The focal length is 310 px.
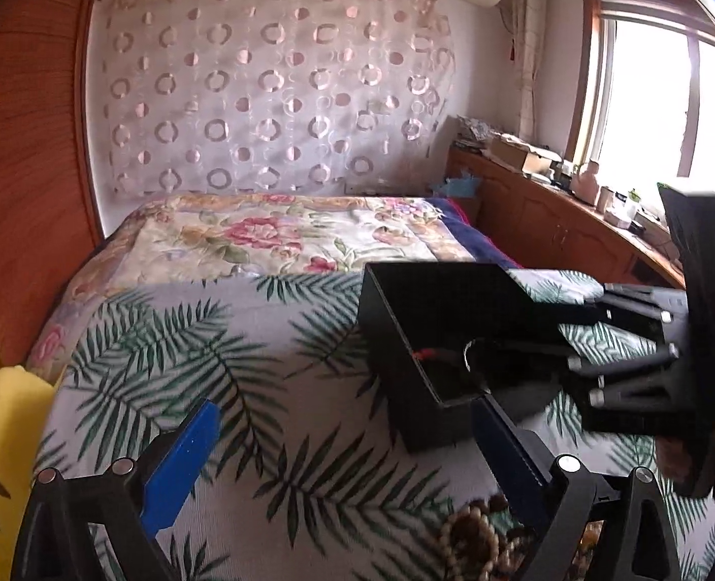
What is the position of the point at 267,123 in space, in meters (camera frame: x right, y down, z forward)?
(-0.534, -1.024, 1.653)

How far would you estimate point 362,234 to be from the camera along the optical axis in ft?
3.570

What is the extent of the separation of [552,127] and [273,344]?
221.2 cm

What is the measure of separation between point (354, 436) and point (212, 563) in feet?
0.376

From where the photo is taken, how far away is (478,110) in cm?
190.1

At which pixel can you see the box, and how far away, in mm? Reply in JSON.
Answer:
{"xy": [387, 331], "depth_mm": 190}

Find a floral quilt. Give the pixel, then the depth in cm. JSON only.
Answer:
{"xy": [269, 234], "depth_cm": 101.3}

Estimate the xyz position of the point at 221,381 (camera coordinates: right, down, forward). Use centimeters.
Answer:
(-9.3, 6.1, 19.3)

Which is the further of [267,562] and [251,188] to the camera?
[251,188]

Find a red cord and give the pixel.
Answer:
(422, 354)

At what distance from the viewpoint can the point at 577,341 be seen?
276 mm

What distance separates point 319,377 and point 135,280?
69.9 cm

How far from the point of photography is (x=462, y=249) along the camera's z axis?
3.556ft

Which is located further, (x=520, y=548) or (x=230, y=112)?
(x=230, y=112)

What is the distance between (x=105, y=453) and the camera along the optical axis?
12.7cm

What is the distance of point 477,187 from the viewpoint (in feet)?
5.913

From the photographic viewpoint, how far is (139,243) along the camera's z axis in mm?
790

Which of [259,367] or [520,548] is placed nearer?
[520,548]

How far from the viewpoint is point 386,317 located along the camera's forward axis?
0.191m

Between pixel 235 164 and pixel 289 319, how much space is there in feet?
5.989
